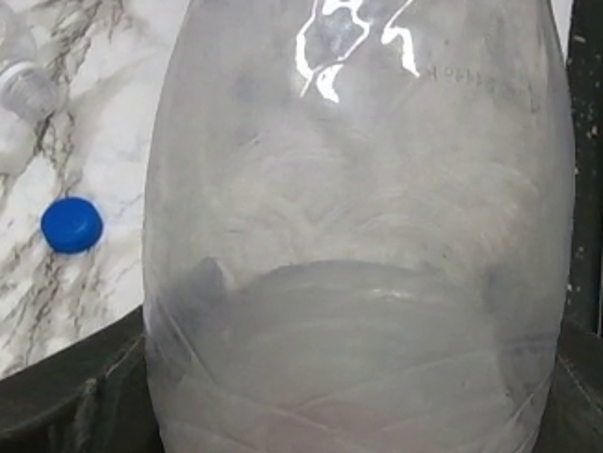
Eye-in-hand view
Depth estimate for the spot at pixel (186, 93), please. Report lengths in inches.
3 in.
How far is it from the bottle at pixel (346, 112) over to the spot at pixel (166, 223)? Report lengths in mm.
27 mm.
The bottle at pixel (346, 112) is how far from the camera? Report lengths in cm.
7 cm.
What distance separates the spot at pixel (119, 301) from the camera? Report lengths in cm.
39 cm.
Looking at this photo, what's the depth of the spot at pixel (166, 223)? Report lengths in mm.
88 mm.
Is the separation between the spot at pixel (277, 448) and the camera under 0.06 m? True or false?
False.
